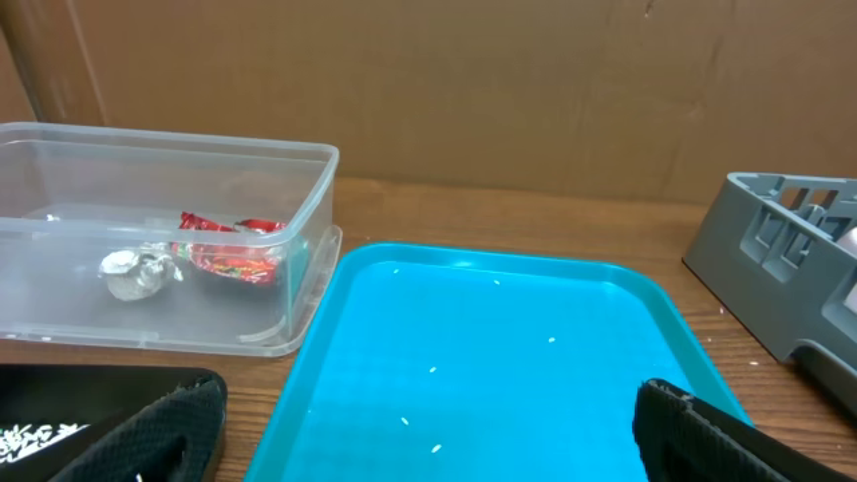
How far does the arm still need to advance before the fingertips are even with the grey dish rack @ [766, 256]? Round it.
27 centimeters
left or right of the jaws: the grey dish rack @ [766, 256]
right
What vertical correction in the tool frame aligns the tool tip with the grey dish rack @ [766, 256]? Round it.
down: 11 centimeters
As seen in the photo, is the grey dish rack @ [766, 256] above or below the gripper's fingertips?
above
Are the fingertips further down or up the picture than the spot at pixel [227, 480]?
up
